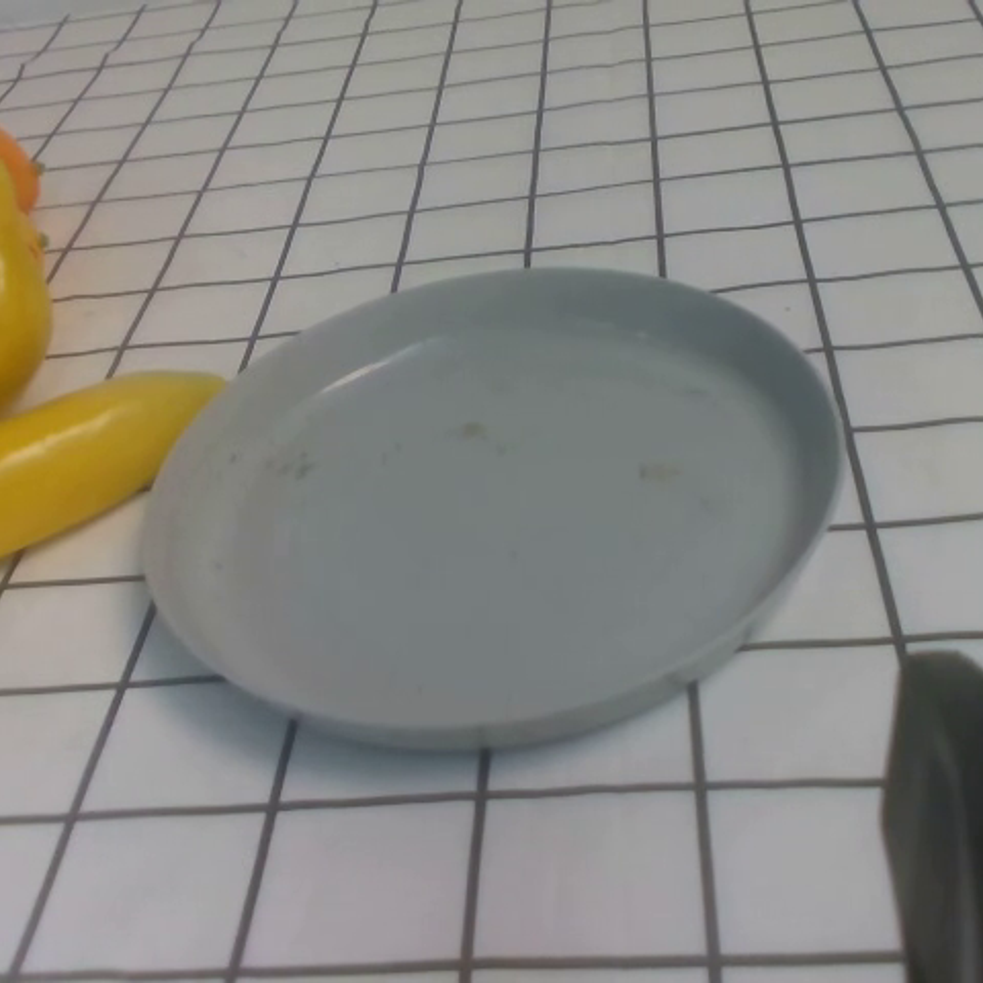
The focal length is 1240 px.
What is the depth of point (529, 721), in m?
0.278
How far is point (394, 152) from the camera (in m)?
0.562
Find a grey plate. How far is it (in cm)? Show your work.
Location: (482, 515)
Edges: (141, 545), (838, 476)
Apparent span = √((838 − 141)² + (545 − 476)²) = 700 px
True span ≈ 18.9 cm
Distance from the camera = focal length × true span / apparent span = 1240 × 18.9 / 700 = 33.5 cm
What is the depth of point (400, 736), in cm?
28.4
